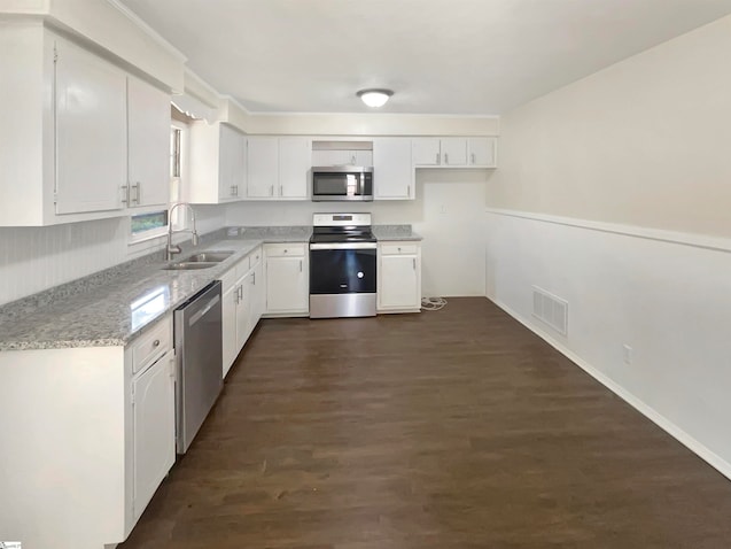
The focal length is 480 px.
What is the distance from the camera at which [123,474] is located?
6.19 feet

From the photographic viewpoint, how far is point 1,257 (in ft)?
6.77

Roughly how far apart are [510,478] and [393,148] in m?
4.40

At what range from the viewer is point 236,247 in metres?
4.71

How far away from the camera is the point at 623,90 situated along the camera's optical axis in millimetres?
3460

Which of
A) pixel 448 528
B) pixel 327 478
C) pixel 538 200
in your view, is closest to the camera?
pixel 448 528

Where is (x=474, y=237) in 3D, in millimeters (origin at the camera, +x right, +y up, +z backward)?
(1506, 516, -6686)

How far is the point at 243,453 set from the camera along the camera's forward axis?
2.74 metres

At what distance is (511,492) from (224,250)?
3.15 metres

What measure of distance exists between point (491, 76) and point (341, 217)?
2796 millimetres

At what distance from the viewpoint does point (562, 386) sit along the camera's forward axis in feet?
12.0

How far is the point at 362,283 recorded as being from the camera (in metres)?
5.63

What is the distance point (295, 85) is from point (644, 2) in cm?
274

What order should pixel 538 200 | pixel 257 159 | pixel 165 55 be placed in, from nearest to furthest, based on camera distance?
1. pixel 165 55
2. pixel 538 200
3. pixel 257 159

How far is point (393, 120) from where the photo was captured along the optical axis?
584cm

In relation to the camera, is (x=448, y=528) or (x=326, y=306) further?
(x=326, y=306)

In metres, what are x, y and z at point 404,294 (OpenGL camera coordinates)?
(0.47, -0.24, -5.80)

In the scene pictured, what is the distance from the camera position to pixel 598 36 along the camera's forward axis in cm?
295

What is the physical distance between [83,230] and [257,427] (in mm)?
1545

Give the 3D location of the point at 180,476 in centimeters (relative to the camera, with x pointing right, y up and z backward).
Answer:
(-95, -104, -250)

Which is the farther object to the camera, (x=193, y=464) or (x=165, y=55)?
(x=165, y=55)

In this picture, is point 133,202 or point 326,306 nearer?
point 133,202

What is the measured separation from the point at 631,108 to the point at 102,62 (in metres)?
3.29
